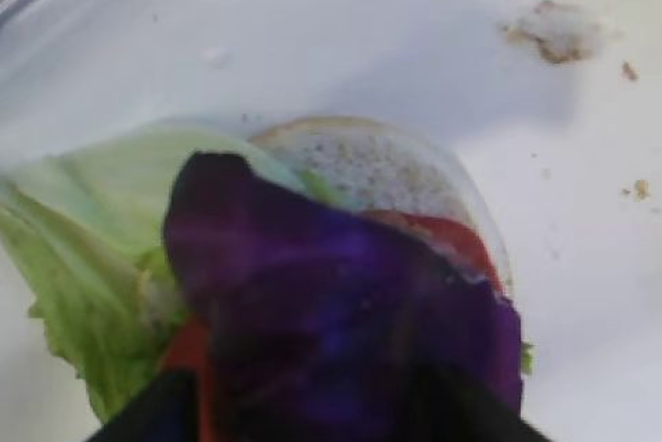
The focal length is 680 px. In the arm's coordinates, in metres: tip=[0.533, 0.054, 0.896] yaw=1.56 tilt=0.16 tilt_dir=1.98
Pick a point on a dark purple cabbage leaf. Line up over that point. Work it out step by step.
Dark purple cabbage leaf: at (324, 305)
Where the gripper would land: (314, 416)
Gap right in the picture ≈ 0.000 m
Gap up in the picture ≈ 0.025 m
Picture right, in the arm's axes = (cos(yaw), sin(yaw)) = (cos(1.56), sin(1.56)) = (0.011, 1.000)
Picture up, in the arm's axes = (-sin(yaw), cos(yaw)) = (-1.000, 0.011)
Move = gap right × picture right + gap up × picture up = 0.000 × (0.011, 1.000) + 0.025 × (-1.000, 0.011) = (-0.025, 0.000) m
Goal = tip + move = (0.533, 0.054) + (-0.025, 0.000) = (0.508, 0.054) m
Length of the move = √((-0.025)² + 0.000²) = 0.025 m
Lined up before moving (within 0.02 m)? 0.025 ≥ 0.02, so no
